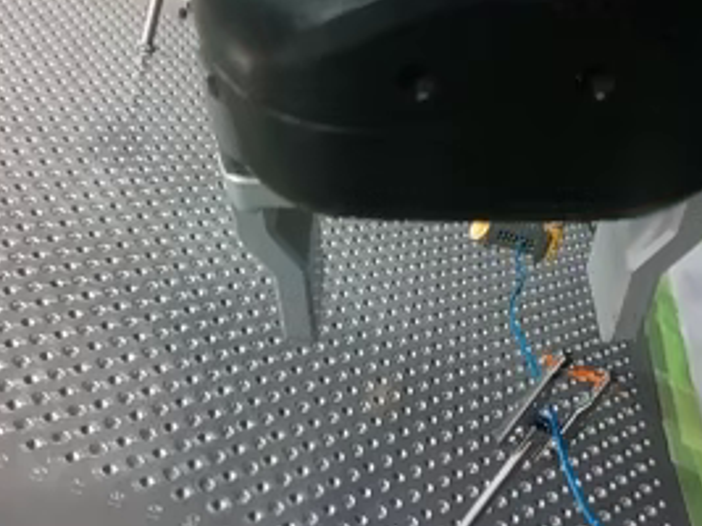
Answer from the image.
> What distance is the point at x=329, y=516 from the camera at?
454mm or so.
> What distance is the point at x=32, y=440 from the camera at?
427mm or so.
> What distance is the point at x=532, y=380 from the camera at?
623mm or so.
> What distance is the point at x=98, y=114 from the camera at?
693mm or so.
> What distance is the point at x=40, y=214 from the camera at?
565mm or so.
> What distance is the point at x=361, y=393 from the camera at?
541mm or so.
